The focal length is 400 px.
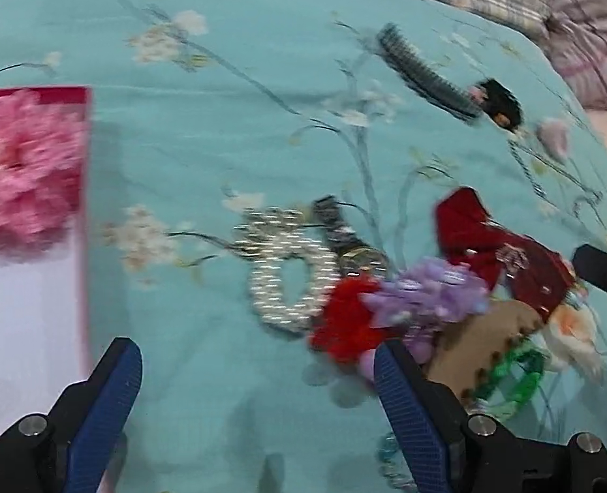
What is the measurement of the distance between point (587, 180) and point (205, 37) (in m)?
0.479

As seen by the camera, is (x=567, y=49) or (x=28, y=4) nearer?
(x=28, y=4)

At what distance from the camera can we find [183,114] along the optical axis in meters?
0.276

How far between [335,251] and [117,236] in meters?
0.133

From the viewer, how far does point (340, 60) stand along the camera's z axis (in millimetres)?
341

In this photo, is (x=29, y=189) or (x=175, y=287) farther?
(x=175, y=287)

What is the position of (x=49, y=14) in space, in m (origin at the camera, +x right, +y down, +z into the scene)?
(-0.202, -0.192, 0.240)

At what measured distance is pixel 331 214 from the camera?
266 mm

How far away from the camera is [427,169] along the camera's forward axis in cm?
31.4

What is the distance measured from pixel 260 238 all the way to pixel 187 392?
4.21 inches

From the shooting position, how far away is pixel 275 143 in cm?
29.2

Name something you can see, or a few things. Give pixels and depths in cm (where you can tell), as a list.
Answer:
- tray [47,312]: 17.3 cm
- bead bracelet [285,268]
- bedspread [210,85]: 29.3 cm

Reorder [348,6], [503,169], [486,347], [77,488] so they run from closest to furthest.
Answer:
[77,488], [486,347], [503,169], [348,6]

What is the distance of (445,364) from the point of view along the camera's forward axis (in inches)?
7.88

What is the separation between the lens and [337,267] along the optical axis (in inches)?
9.77

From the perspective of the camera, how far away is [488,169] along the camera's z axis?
33.7 cm

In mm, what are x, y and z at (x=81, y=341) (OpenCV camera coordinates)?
(-108, 48, 173)

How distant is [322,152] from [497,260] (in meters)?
0.153
